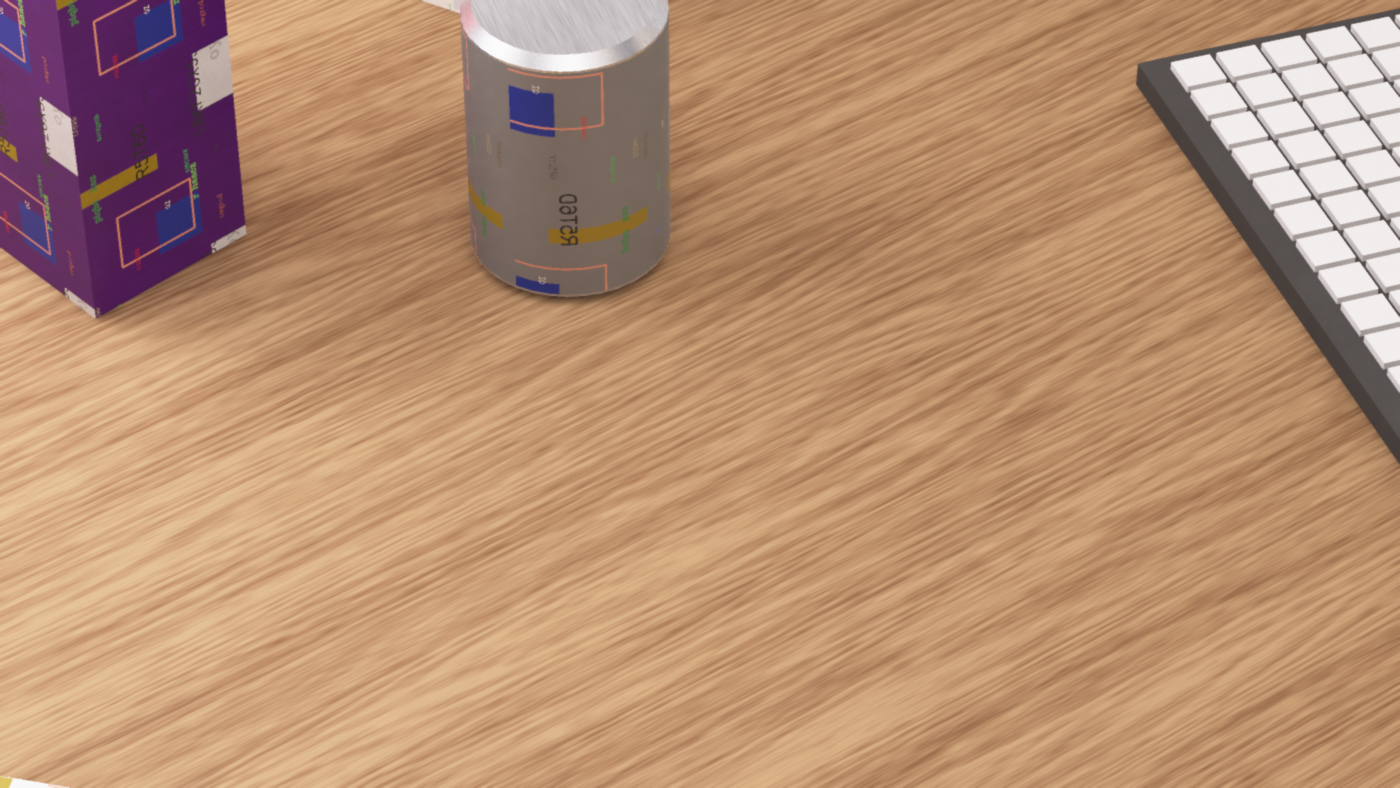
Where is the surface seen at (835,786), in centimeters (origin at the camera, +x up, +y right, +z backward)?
(-12.6, 4.4, -135.5)

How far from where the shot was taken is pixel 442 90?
1635 mm

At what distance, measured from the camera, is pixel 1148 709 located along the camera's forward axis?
1381 mm

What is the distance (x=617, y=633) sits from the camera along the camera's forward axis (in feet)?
4.621

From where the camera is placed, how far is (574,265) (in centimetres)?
152.5

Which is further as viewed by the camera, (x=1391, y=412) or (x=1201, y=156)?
(x=1201, y=156)

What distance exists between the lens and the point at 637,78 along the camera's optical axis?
4.866 feet

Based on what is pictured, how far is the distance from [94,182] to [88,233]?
0.069 ft

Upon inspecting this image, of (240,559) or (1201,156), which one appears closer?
(240,559)

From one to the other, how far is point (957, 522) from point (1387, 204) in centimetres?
22.6

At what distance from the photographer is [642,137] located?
150.2 centimetres

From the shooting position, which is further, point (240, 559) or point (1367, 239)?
point (1367, 239)

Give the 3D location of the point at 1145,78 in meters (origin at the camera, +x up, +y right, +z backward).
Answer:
(0.121, 0.171, -1.623)

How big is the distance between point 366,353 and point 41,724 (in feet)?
0.685

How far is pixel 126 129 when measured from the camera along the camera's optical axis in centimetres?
149.3

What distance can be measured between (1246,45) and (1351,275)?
0.146m

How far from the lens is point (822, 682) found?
54.76 inches
